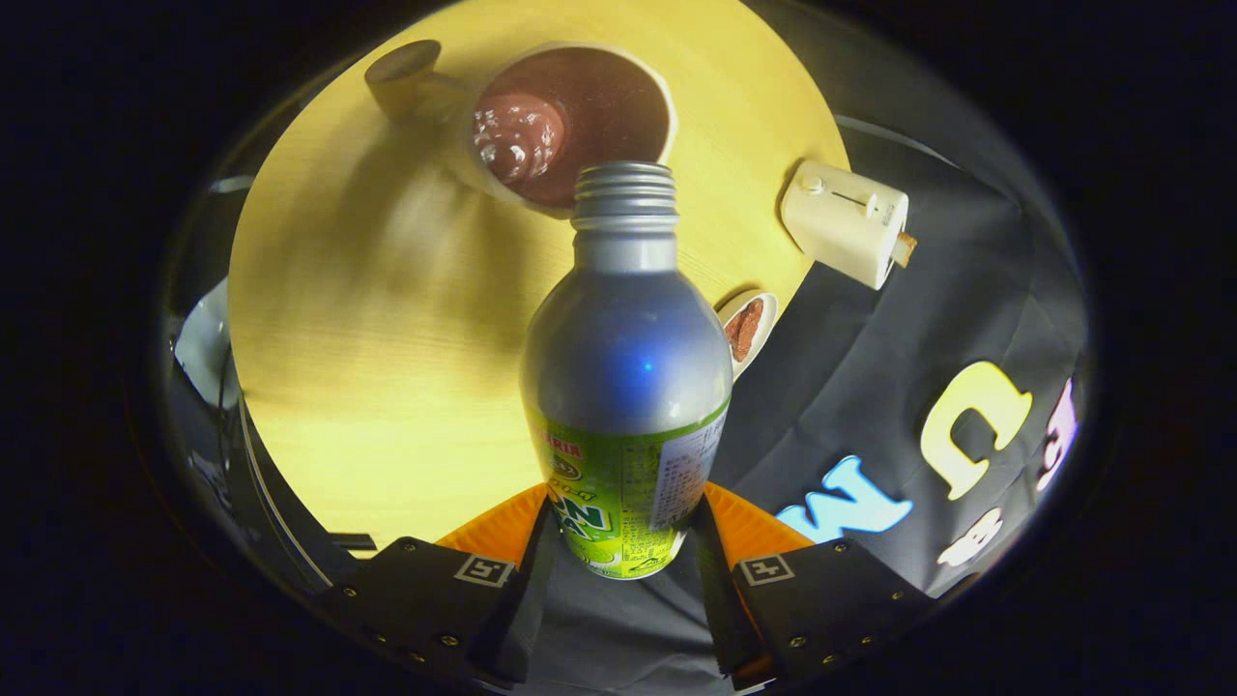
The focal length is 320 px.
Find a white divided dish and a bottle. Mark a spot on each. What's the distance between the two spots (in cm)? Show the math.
White divided dish: pixel (736, 305), depth ≈ 40.9 cm
Bottle: pixel (624, 370), depth ≈ 7.0 cm
Gap in the image plane ≈ 17.4 cm
Depth gap = 40.9 - 7.0 = 33.9 cm
Total distance = √(gap in the image plane² + depth gap²) = √(17.4² + 33.9²) = 38.1 cm
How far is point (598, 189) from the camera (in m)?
0.068
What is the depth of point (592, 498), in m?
0.090
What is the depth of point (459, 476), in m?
0.312
